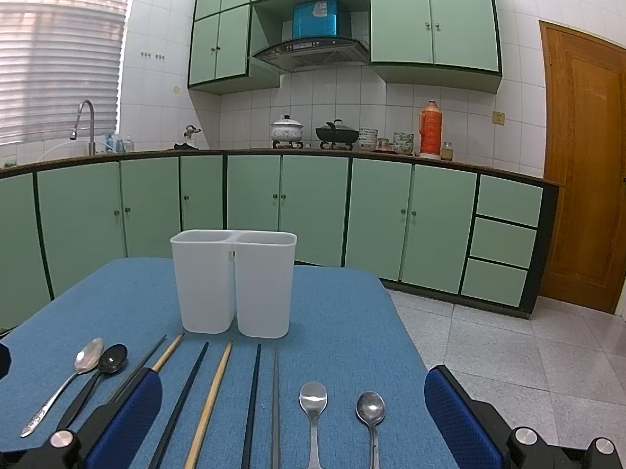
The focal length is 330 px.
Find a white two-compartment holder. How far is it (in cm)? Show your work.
Pixel: (234, 283)
Edges: (174, 277), (292, 287)
Apparent span = √((292 - 174)² + (287 - 277)²) = 118 px
Actual span ≈ 14.8 cm
Distance = focal length · actual span / apparent span = 330 · 14.8 / 118 = 41.4 cm
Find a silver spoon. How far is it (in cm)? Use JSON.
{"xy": [88, 356], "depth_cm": 31.4}
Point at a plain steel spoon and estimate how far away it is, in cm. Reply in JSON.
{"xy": [371, 460], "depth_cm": 22.7}
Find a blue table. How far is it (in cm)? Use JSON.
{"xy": [346, 318], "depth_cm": 47.2}
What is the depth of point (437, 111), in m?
1.548
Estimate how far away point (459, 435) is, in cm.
7.9
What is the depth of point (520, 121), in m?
1.648
